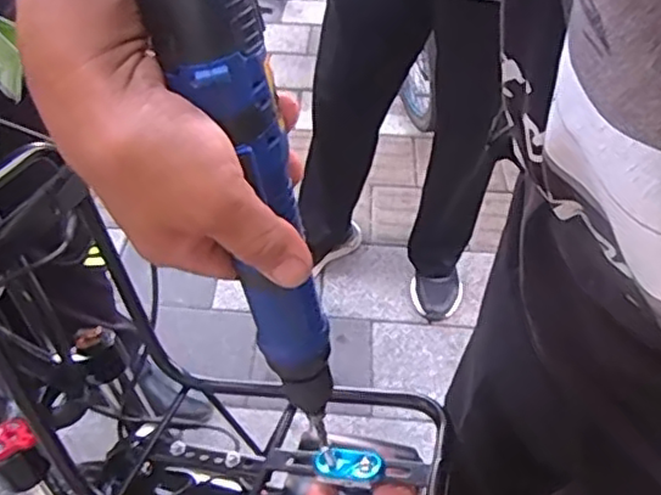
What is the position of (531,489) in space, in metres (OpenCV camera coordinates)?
(0.255, 0.308, 0.897)

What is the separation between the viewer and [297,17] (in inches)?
100.56

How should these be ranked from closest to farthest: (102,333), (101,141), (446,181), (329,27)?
(101,141) → (102,333) → (329,27) → (446,181)

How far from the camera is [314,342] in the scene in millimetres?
393

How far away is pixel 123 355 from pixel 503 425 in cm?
53.5

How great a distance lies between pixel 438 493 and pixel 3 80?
1.368 ft

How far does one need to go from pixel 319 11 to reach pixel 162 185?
246.8cm

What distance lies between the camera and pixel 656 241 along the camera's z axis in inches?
10.14

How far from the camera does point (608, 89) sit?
0.750ft

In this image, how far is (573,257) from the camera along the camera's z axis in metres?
0.41

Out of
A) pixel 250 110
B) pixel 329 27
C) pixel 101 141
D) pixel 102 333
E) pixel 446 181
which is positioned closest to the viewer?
pixel 101 141

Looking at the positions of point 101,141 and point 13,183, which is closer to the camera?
point 101,141

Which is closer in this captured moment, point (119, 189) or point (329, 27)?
point (119, 189)

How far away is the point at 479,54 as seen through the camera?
1.26 meters

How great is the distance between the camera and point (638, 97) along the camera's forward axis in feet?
0.74

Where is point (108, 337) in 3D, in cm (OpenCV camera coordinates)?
(-18.3, 7.4, 55.8)

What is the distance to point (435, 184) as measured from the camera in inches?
54.21

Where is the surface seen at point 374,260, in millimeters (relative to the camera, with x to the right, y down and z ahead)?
(104, 31, 1664)

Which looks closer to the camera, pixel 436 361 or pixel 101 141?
pixel 101 141

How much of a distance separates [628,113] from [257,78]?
6.19 inches

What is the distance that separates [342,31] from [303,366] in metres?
0.90

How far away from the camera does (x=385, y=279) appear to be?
5.306 ft
